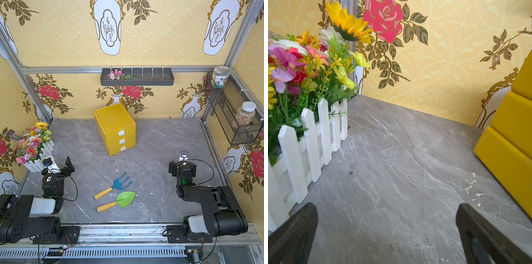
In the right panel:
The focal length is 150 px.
Report the distance the nearby flower box at pixel (286, 159) lies ahead of the fingertips along the gripper's heading. (Unit: millimeters) Digits only. 71
Find the left/right offset of the nearby flower box at pixel (286, 159) relative to the tips of the gripper. (Unit: millimeters) Digits only. Use signs: + is left. 110
